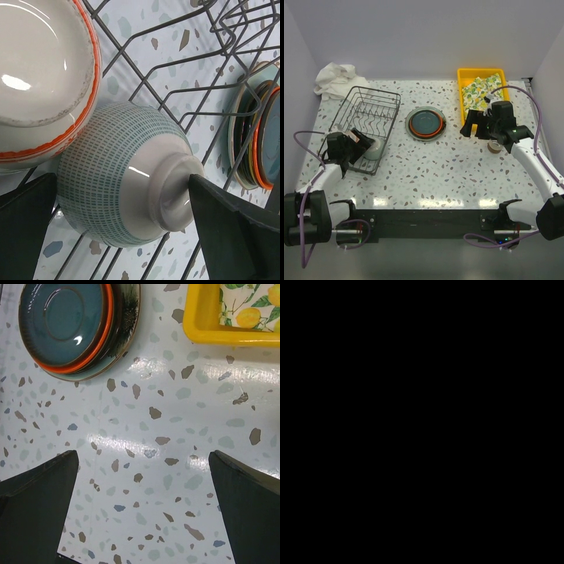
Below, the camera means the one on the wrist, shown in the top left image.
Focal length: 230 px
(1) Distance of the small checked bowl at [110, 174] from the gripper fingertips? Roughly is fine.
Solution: 1 in
